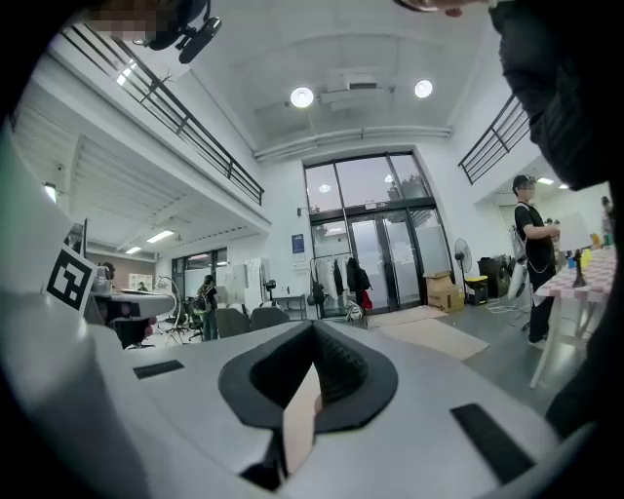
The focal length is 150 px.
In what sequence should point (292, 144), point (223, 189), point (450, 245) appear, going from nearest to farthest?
1. point (223, 189)
2. point (450, 245)
3. point (292, 144)

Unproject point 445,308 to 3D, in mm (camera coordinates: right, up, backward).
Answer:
(2533, -1175, -2183)

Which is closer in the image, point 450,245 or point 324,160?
point 450,245

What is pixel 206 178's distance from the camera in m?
1.745

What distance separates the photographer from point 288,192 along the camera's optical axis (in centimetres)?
380.7

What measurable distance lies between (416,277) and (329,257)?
220.3cm

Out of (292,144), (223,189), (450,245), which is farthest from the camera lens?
(292,144)

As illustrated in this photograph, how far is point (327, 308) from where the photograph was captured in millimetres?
3372

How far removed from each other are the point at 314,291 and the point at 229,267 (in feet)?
6.775

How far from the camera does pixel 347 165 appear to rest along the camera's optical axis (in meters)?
3.988

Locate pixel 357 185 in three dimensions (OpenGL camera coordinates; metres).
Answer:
(1.180, 1.718, -3.798)

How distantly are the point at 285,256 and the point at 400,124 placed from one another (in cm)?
526.5

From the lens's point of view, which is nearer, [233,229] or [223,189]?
[223,189]

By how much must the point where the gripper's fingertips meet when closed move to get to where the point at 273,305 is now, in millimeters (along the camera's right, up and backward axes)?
(-468, -617, -1511)

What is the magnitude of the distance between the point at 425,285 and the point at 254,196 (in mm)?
4765

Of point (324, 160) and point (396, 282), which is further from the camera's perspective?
point (324, 160)

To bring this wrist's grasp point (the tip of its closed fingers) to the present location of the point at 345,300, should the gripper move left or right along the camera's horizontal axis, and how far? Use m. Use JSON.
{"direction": "right", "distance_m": 0.742}

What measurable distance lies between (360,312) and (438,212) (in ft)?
10.922

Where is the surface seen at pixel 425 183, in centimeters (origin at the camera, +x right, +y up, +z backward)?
(319.5, 185.2, -345.5)

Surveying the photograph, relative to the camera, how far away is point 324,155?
3844 mm

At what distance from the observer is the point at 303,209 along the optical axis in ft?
11.884

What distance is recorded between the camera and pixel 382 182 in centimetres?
370.5

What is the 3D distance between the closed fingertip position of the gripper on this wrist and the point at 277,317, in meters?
1.564

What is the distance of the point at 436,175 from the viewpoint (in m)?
3.116

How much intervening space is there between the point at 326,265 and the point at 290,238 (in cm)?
108.7

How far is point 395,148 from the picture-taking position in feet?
11.912

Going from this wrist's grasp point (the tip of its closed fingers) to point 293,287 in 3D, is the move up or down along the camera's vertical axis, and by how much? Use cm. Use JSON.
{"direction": "down", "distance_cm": 83.7}
